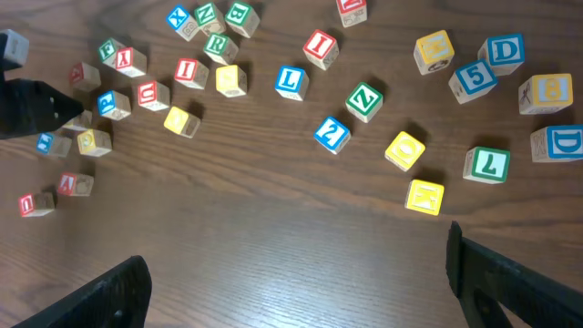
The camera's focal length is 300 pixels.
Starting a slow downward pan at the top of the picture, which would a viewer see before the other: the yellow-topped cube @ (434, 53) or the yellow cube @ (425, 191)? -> the yellow-topped cube
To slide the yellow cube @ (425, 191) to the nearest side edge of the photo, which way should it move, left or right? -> right
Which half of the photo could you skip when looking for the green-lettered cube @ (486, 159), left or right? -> left
